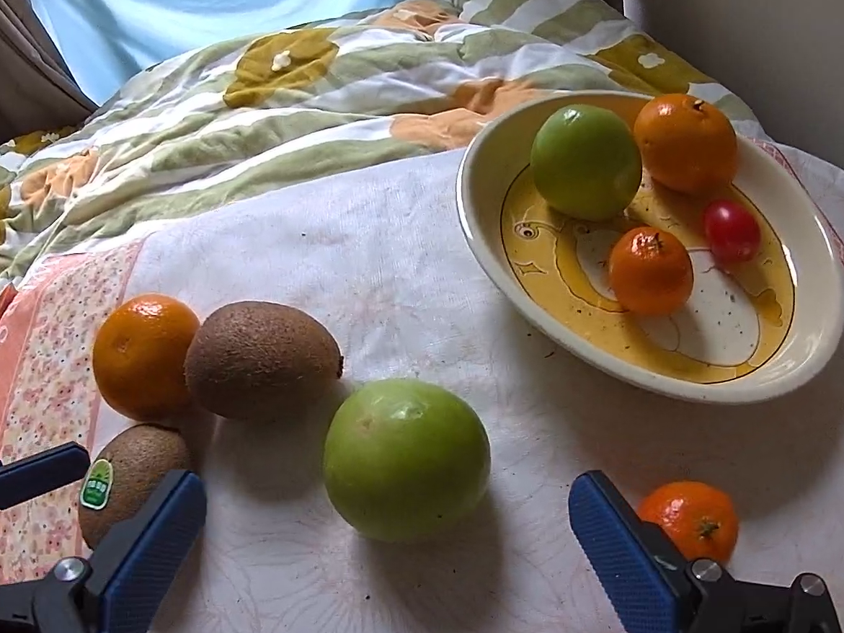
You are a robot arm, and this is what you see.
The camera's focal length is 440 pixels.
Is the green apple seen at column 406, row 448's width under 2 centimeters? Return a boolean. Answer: False
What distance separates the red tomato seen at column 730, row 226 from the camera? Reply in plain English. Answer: From the lens, the red tomato seen at column 730, row 226 is about 5.9 inches away.
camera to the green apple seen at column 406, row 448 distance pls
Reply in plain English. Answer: The depth of the green apple seen at column 406, row 448 is 4.6 inches.
